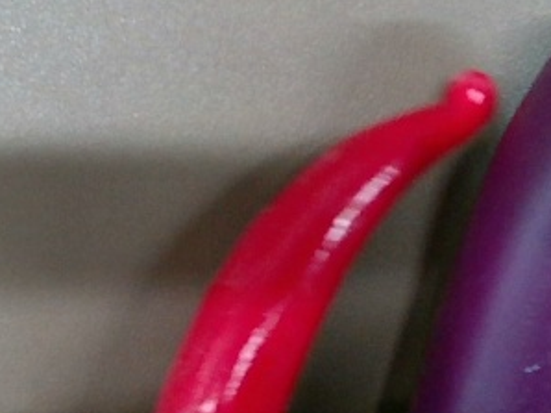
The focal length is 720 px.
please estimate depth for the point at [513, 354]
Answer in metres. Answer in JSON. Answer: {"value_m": 0.133}
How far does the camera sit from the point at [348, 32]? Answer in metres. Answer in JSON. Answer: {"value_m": 0.153}
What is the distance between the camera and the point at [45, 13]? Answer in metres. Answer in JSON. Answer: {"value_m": 0.135}
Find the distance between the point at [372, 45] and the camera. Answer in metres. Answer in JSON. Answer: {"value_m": 0.155}
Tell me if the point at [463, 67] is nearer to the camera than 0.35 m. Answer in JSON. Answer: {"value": true}
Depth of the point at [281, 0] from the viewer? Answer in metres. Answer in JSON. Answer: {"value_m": 0.148}
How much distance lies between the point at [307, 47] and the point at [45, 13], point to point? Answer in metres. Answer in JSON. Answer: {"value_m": 0.054}
